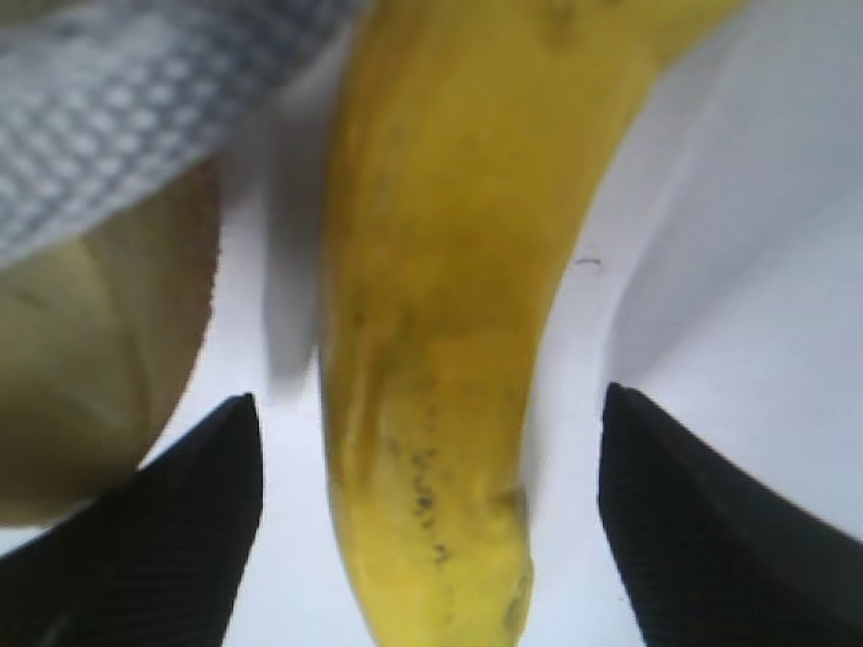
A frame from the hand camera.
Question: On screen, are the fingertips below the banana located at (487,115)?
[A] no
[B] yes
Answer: [B]

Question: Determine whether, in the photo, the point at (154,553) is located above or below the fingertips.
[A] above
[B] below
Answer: [B]

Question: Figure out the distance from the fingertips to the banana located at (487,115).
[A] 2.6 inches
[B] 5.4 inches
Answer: [A]

